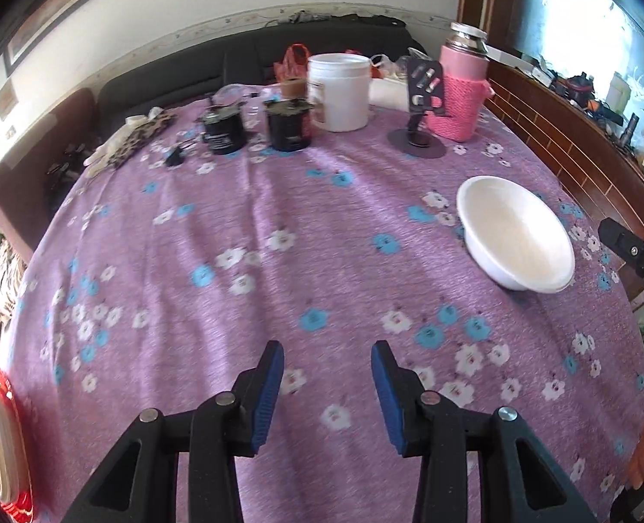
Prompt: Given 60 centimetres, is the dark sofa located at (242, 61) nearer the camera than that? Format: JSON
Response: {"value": false}

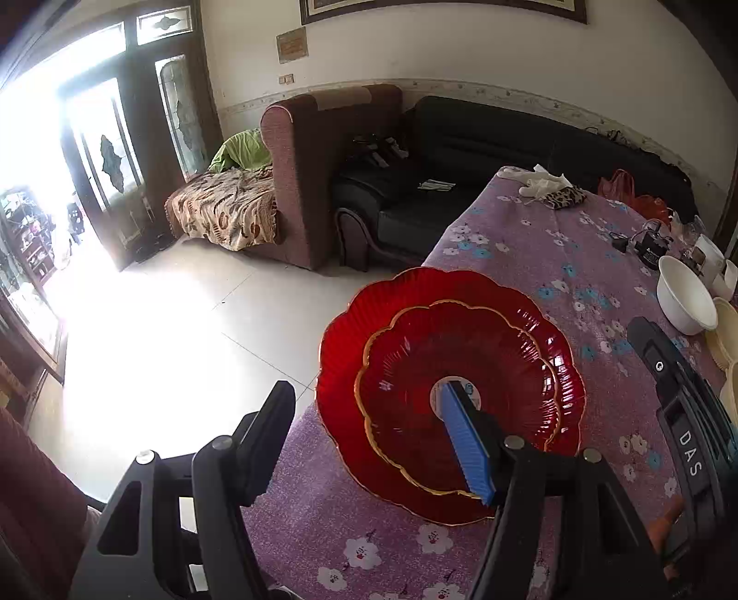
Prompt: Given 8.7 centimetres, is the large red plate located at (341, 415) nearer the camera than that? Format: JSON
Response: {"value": false}

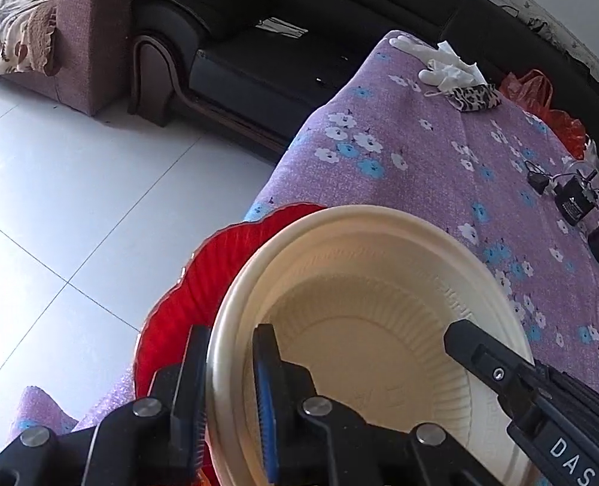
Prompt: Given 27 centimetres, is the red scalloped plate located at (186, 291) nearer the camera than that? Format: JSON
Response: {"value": true}

